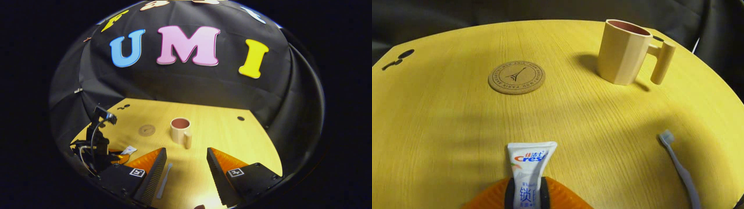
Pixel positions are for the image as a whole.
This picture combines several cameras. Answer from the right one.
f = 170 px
From the look of it, the toothpaste tube at (530, 178) is 13 cm from the camera.
The surface at (399, 79) is more remote from the camera than the surface at (432, 193) by 12 cm.
The desktop at (429, 136) appears at a camera distance of 16 cm.
The surface at (614, 49) lies at roughly 24 cm from the camera.
The 3D distance between the toothpaste tube at (530, 178) and the desktop at (429, 136) comes to 14 cm.
The image puts the surface at (572, 75) at a depth of 28 cm.
